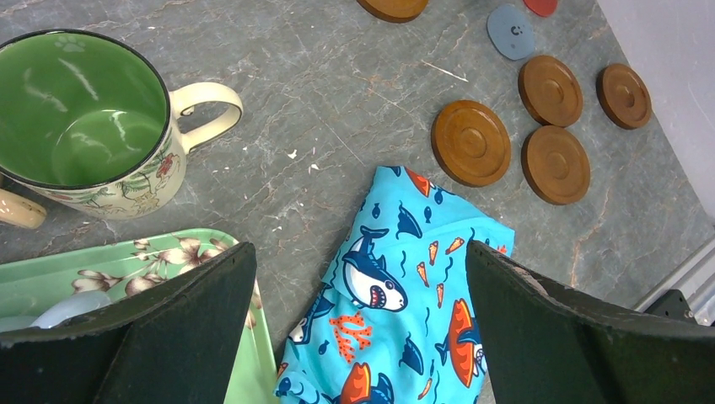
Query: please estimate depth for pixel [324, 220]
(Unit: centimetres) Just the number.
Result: 36.6
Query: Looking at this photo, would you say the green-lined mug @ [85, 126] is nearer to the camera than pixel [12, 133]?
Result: no
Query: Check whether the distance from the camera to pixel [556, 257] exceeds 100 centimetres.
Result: no
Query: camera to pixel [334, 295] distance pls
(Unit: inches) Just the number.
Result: 13.0
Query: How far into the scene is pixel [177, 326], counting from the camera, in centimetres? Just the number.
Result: 8.6
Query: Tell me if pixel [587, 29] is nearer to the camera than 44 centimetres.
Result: no
